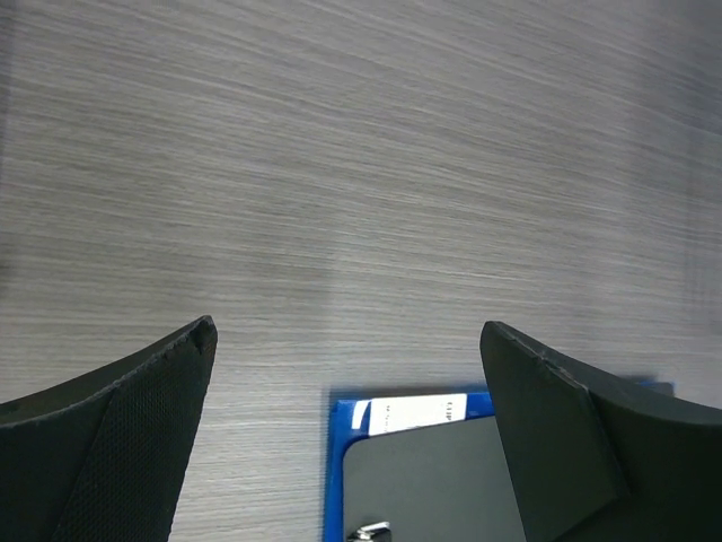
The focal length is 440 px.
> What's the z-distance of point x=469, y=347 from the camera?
Looking through the camera, point x=469, y=347 is about 12.7 inches away.
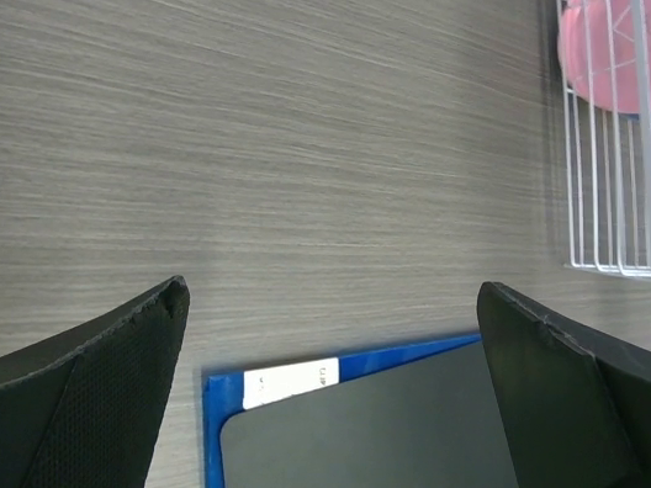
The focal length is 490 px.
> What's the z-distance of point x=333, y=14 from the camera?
Looking through the camera, point x=333, y=14 is about 15.3 inches away.
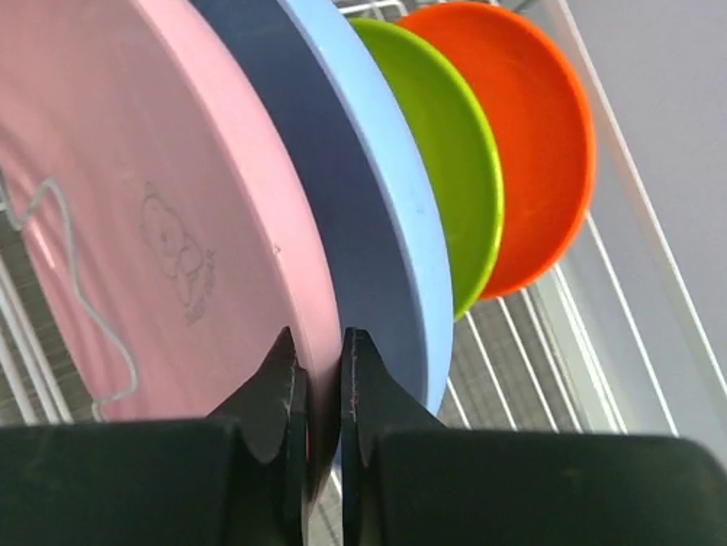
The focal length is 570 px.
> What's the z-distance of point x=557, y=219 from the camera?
Looking through the camera, point x=557, y=219 is about 10.7 inches away.
